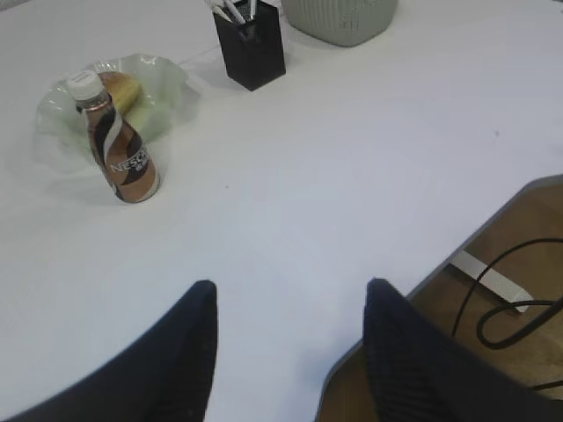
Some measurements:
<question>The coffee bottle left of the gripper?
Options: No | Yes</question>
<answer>Yes</answer>
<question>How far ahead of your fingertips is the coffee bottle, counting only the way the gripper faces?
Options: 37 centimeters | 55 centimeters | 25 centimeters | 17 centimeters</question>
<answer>37 centimeters</answer>
